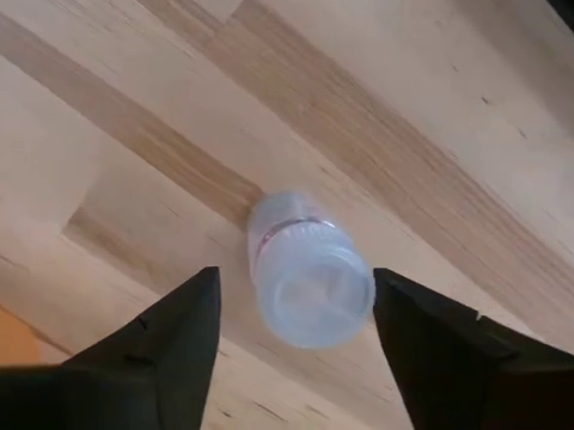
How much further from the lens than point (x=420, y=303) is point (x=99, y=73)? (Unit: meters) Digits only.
0.051
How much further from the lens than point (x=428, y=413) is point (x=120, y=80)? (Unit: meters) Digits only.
0.055
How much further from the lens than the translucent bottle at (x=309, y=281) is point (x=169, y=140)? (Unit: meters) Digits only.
0.042
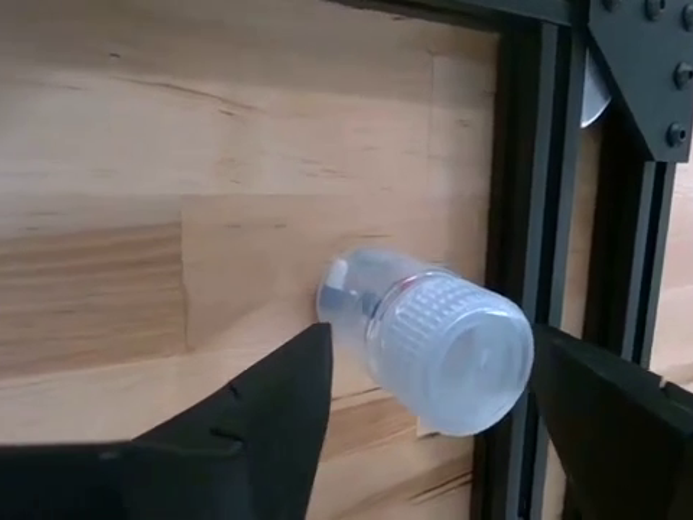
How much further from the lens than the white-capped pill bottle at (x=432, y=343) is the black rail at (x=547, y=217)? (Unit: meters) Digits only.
0.059
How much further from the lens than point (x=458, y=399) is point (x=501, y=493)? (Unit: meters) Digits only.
0.076
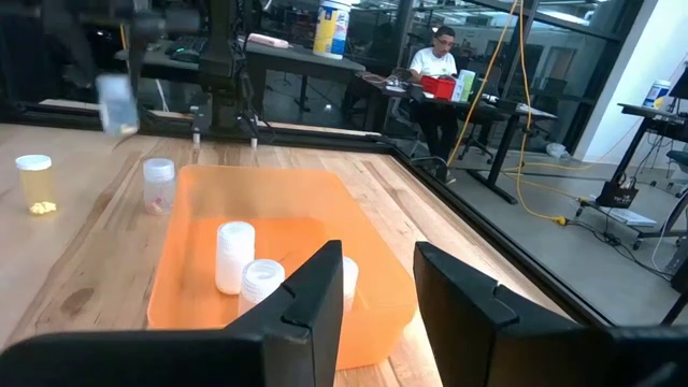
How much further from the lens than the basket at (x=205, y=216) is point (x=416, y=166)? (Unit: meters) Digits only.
0.312
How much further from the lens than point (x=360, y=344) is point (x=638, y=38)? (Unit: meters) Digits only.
3.289
